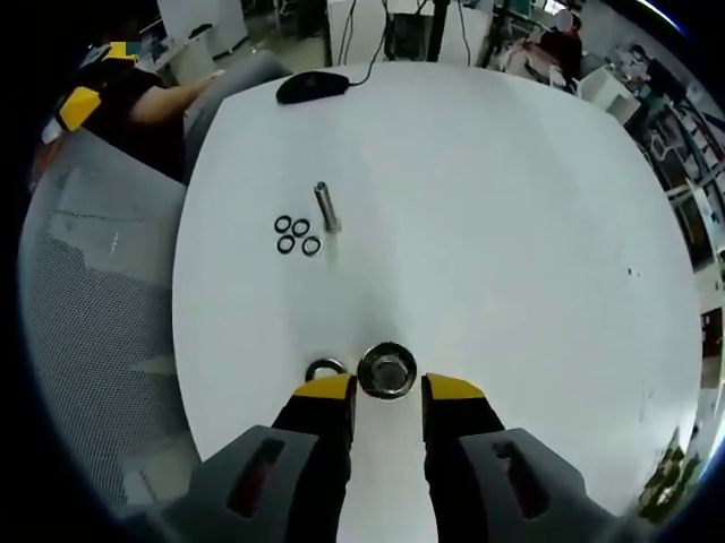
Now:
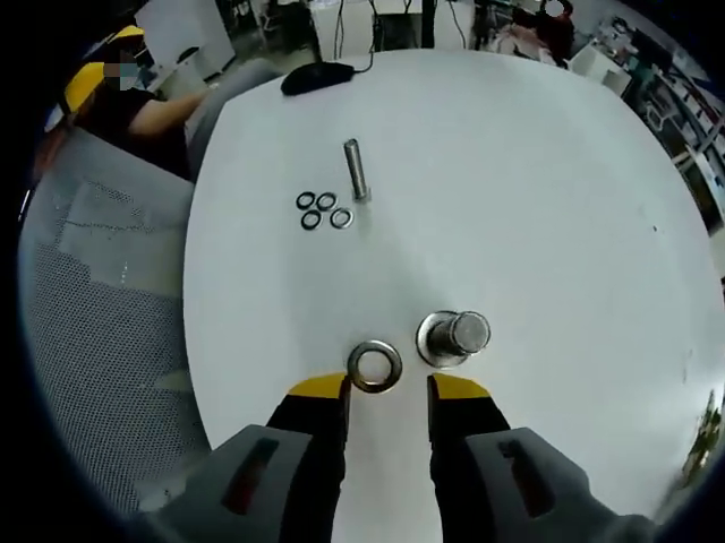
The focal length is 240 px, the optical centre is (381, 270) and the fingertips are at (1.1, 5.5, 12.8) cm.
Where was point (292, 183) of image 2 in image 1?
[274, 204]
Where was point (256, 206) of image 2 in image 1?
[240, 221]
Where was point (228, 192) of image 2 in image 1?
[216, 202]
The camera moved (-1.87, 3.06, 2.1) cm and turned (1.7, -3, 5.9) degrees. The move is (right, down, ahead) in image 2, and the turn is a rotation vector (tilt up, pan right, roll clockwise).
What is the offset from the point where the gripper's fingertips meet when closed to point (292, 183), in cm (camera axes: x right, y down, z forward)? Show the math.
Match in image 1: (274, 204)
Lens distortion: too large to triangulate
Depth by eye ≈ 19.7 cm
Right of the camera ≈ -8.0 cm
Down from the camera ≈ -7.9 cm
From the fingertips = (right, down, depth) - fingertips = (-8.0, -7.9, 19.7) - (1.1, 5.5, 12.8) = (-9.1, -13.4, 6.9) cm
Between the fingers? no
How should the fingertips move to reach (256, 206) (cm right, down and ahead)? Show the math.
Match in image 1: (240, 221)
Lens distortion: too large to triangulate
Depth by eye ≈ 19.3 cm
Right of the camera ≈ -11.5 cm
Down from the camera ≈ -5.9 cm
From the fingertips = (right, down, depth) - fingertips = (-11.5, -5.9, 19.3) - (1.1, 5.5, 12.8) = (-12.6, -11.4, 6.5) cm
Between the fingers? no
